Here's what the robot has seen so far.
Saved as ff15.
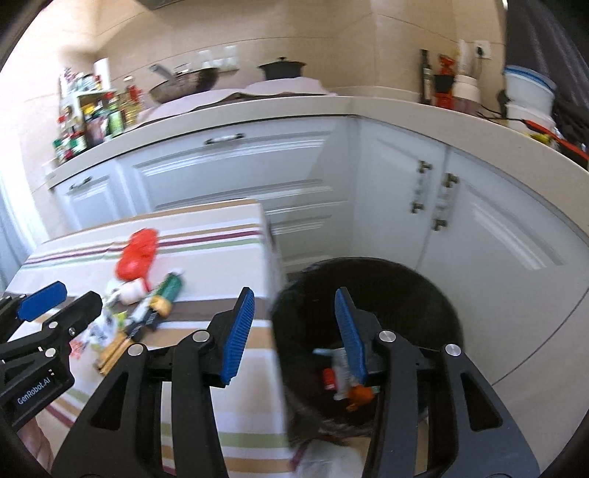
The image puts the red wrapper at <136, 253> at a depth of 241 millimetres.
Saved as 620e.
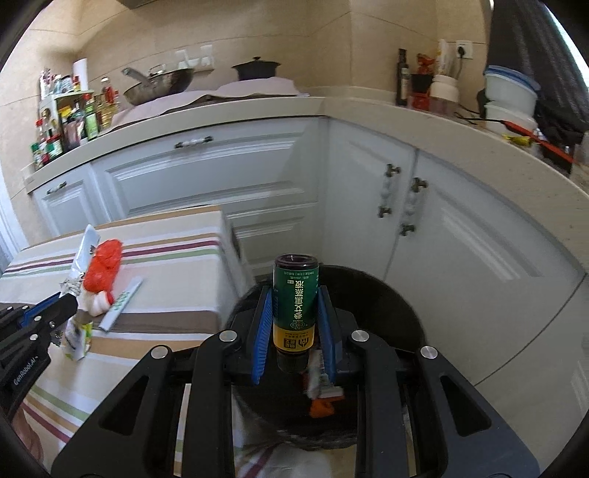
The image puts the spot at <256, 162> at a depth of 678 millimetres.
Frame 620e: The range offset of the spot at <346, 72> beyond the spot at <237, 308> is 347 millimetres.
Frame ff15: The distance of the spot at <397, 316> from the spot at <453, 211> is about 219 millimetres.
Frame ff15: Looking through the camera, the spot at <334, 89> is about 973 millimetres away.
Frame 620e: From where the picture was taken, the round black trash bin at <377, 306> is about 339 millimetres away.
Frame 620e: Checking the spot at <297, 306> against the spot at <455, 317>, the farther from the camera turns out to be the spot at <455, 317>.
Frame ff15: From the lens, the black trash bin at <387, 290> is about 359 millimetres away.
